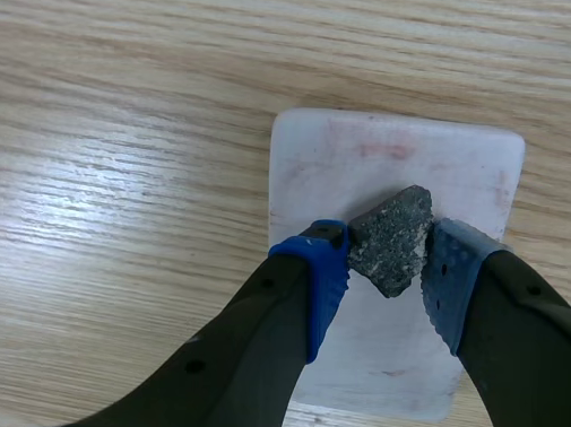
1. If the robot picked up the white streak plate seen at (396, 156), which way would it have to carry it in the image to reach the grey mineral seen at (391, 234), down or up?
Down
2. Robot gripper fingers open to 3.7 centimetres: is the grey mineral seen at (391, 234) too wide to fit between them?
No
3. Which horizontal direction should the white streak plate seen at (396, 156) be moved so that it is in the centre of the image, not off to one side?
Left
